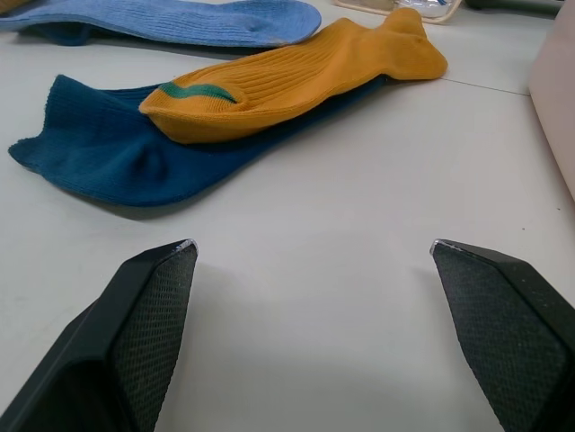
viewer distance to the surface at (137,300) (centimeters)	6.5
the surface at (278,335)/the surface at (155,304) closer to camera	surface at (155,304)
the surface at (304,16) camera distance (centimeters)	24.5
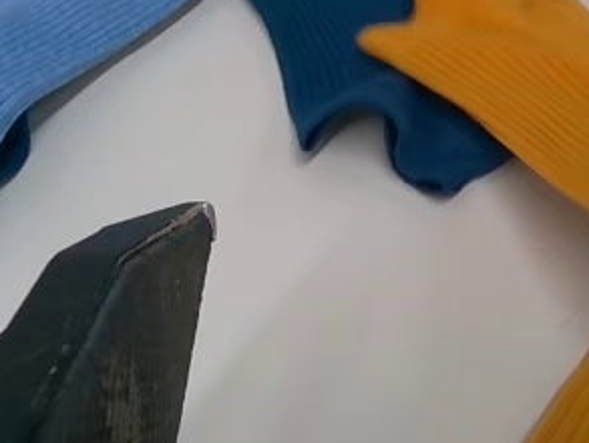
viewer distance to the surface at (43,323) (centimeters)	7.2
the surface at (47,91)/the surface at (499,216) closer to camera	surface at (499,216)
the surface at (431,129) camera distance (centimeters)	24.3
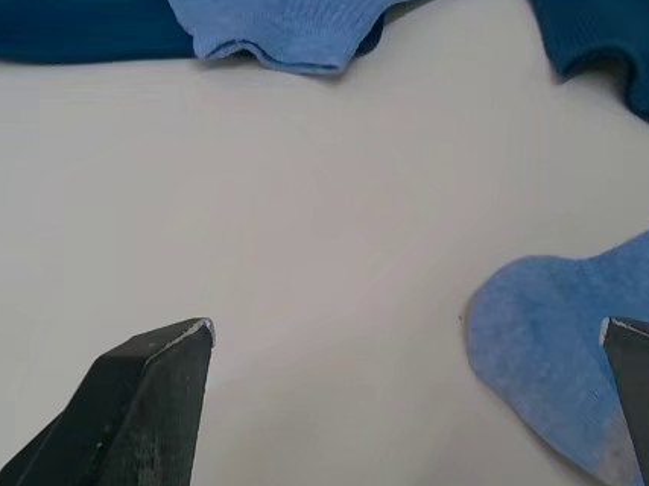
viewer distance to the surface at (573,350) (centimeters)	16.0
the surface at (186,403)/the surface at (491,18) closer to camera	surface at (186,403)
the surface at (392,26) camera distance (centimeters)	28.1
